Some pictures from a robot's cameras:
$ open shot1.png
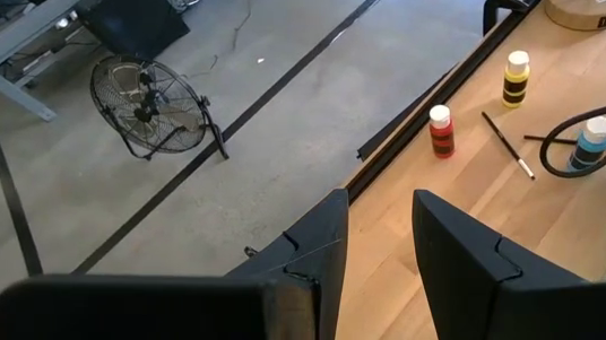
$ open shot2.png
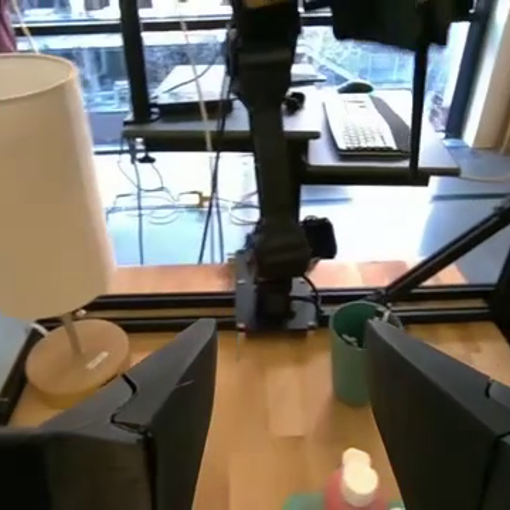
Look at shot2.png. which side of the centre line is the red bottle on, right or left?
Right.

